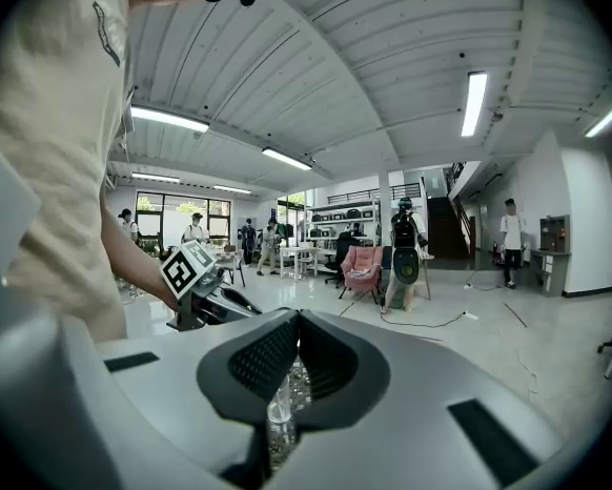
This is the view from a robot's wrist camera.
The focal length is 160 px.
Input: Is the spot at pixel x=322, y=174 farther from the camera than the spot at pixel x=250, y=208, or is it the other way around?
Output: The spot at pixel x=250, y=208.
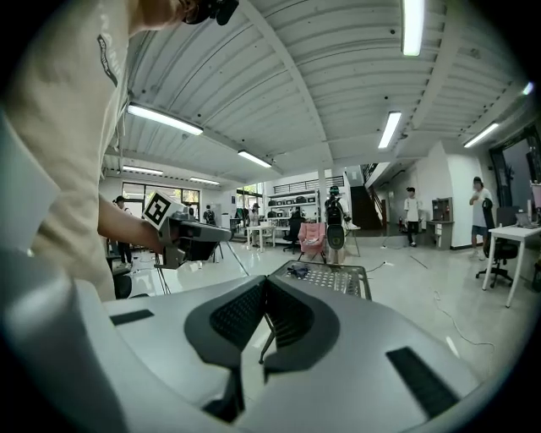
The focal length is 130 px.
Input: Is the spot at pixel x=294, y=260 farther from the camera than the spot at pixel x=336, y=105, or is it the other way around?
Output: The spot at pixel x=336, y=105.
